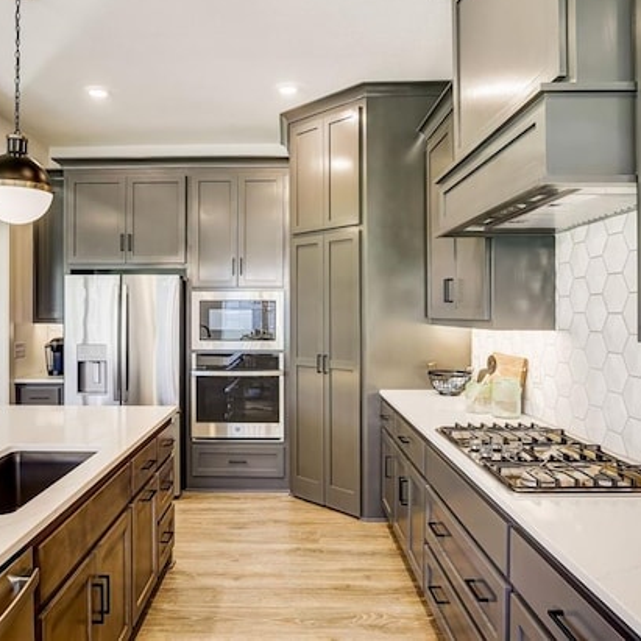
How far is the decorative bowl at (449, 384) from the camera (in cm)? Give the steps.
Edges: (427, 375), (472, 376)
Real span ≈ 27.4 cm
Span in pixels = sqrt((472 - 427)^2 + (376 - 375)^2) = 45 px
Focal length ≈ 510 px
Depth = focal length * real span / span in pixels = 510 * 27.4 / 45 = 310.5 cm
